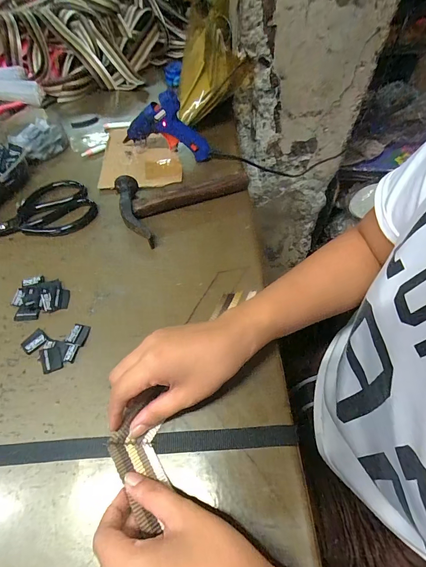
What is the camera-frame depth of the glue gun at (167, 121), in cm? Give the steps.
Opposite edges: (127, 129), (211, 152)
Physical size across the line of sight: about 13.3 cm
Size in the image = sqrt((211 - 127)^2 + (152 - 129)^2) = 87 px
Focal length: about 300 px
Depth = focal length * physical size / size in the image = 300 * 13.3 / 87 = 45.9 cm
